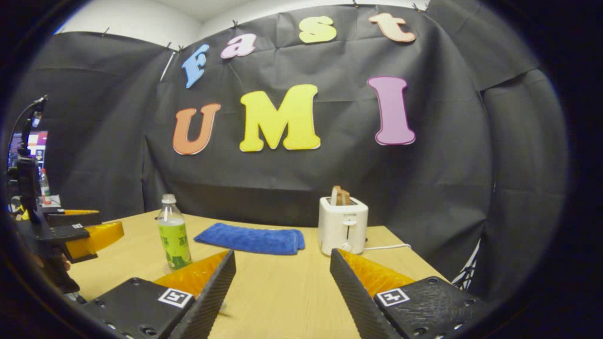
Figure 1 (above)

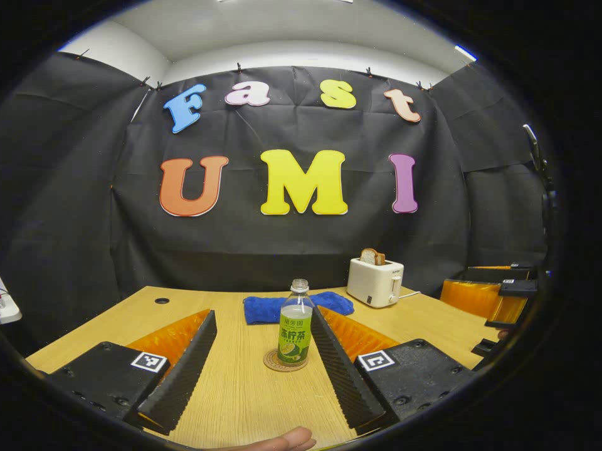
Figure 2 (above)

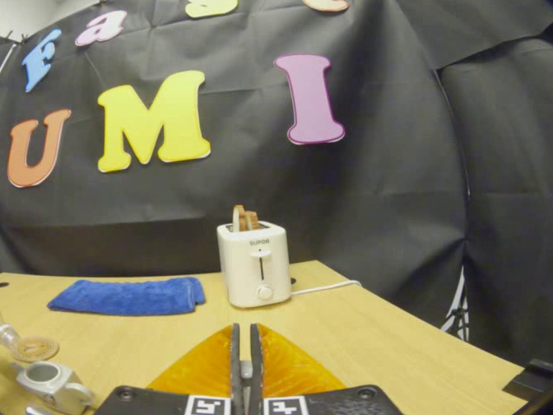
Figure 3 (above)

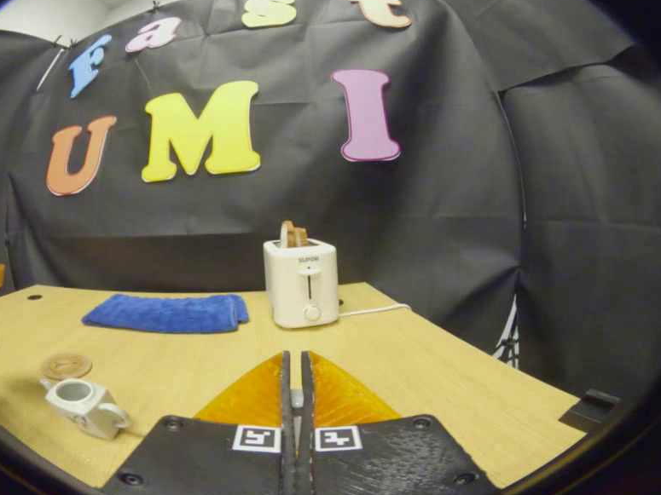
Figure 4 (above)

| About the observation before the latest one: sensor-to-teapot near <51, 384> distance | 127 mm |
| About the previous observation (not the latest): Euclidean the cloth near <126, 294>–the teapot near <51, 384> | 445 mm |
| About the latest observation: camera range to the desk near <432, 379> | 318 mm |
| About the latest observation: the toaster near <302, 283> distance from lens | 493 mm |
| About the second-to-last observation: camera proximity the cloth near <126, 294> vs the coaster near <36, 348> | the coaster |
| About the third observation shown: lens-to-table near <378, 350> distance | 314 mm |
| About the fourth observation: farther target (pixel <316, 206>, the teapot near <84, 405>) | pixel <316, 206> |
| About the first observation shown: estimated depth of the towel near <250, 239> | 626 mm |
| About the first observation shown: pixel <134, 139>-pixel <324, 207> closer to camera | pixel <324, 207> |
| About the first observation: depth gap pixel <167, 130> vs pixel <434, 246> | 295 mm |
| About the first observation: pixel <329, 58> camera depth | 758 mm |
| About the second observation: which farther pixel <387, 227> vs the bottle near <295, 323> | pixel <387, 227> |
